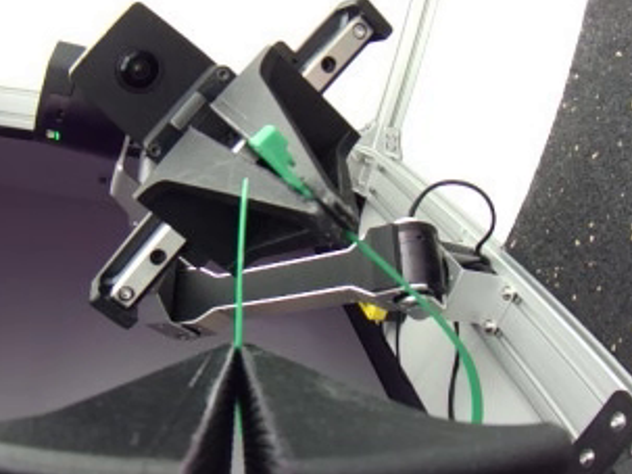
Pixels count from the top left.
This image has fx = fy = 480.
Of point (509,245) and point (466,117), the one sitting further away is point (466,117).
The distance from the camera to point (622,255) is 34.3 cm.
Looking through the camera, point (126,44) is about 16.7 cm away.
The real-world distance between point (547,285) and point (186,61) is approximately 38.9 cm.
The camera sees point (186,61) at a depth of 17.8 cm.
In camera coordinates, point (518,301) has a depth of 43.3 cm.
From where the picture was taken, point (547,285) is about 42.3 cm away.
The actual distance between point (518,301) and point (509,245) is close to 7.4 cm.
